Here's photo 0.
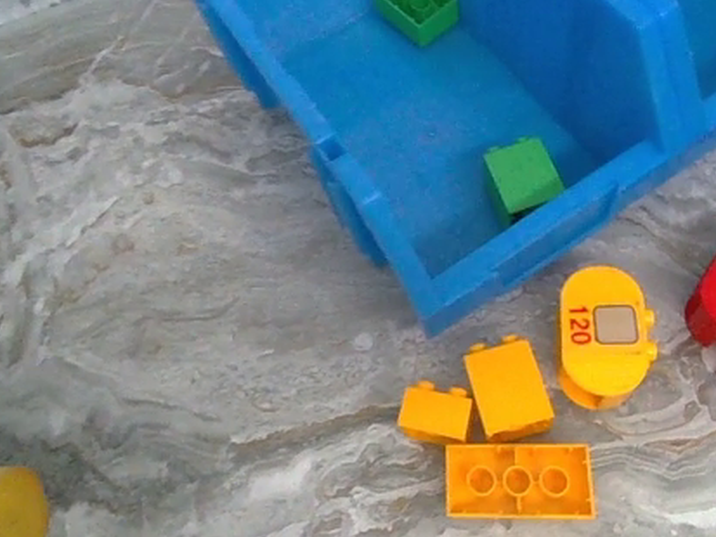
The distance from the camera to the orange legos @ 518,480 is 31.2 cm.
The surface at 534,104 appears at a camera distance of 40.2 cm.
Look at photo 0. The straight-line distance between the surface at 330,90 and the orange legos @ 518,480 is 26.0 cm.
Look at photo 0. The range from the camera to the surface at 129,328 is 40.0 cm.
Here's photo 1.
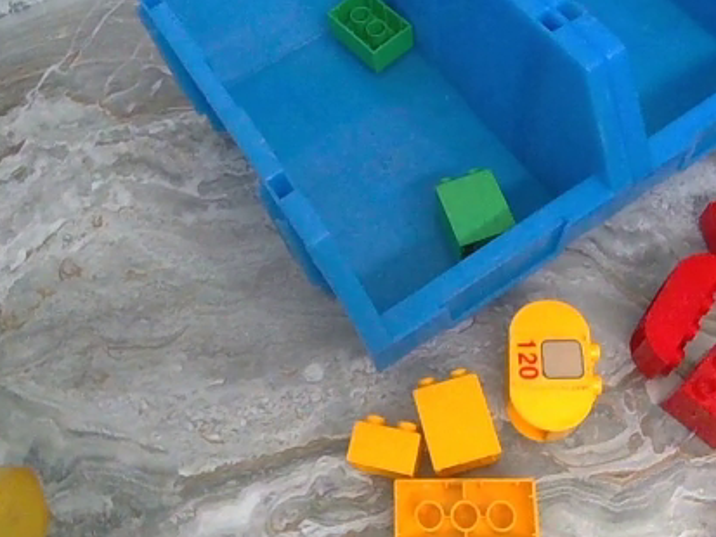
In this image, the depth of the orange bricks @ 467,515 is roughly 31.4 cm.
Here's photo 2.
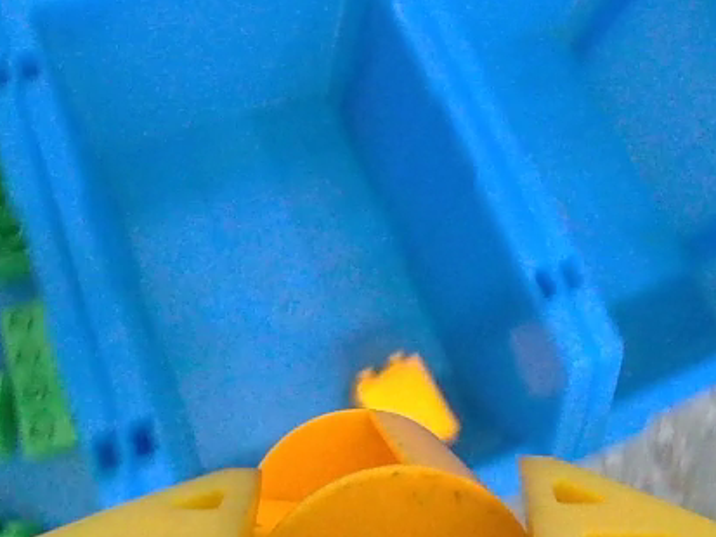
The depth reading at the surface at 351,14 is 30.2 cm.
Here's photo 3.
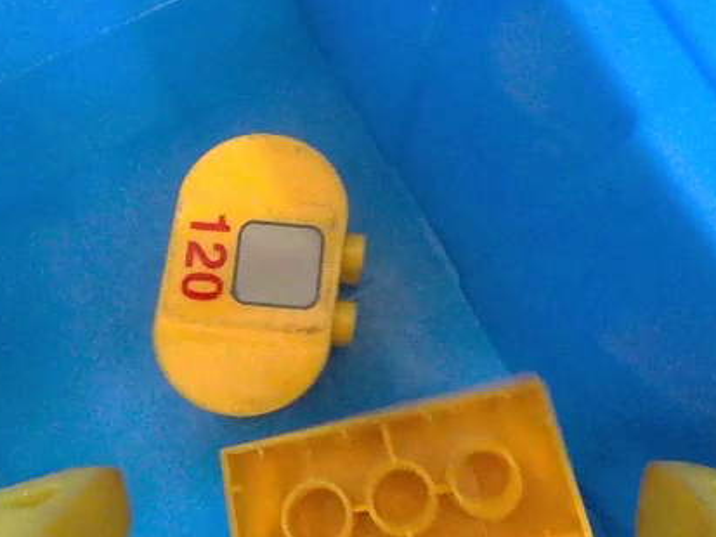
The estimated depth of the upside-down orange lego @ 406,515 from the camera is 12.1 cm.
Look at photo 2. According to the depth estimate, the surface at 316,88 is 36.2 cm from the camera.
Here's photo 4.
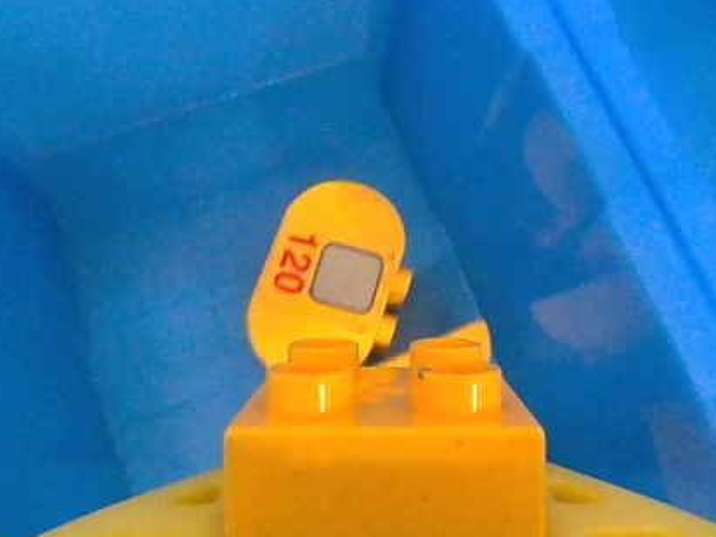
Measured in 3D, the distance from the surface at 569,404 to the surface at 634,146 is 7.8 cm.
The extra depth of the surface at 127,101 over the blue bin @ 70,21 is 4.1 cm.
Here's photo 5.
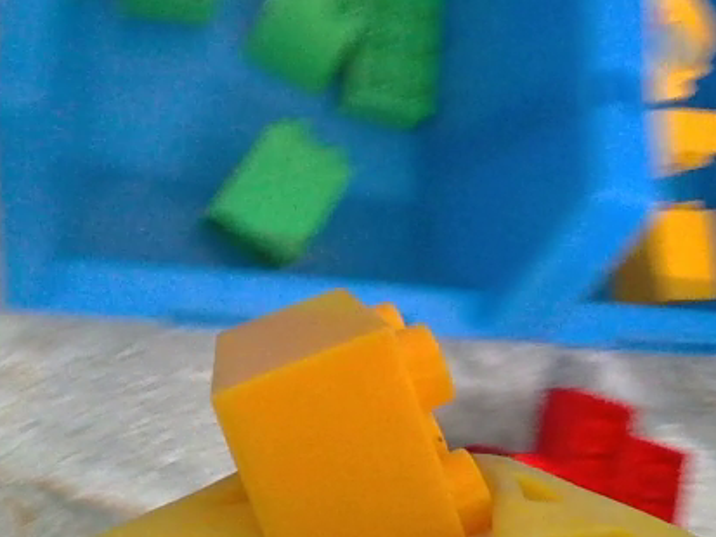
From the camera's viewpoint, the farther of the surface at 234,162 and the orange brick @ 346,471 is the surface at 234,162.
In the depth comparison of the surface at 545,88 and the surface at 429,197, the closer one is the surface at 545,88.
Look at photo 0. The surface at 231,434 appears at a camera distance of 36.2 cm.
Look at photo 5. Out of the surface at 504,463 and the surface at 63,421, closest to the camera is the surface at 504,463.
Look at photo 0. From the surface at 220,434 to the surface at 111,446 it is 6.2 cm.
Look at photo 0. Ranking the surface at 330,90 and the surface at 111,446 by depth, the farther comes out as the surface at 330,90.
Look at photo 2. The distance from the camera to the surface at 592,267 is 36.6 cm.
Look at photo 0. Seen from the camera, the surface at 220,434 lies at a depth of 36.3 cm.
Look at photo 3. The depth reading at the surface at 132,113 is 18.7 cm.
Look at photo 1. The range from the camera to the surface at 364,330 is 30.0 cm.
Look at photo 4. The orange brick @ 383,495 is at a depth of 6.4 cm.
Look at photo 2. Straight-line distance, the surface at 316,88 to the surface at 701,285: 23.4 cm.
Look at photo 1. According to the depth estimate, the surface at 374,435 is 31.9 cm from the camera.
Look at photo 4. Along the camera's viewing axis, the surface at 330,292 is 20.1 cm out.
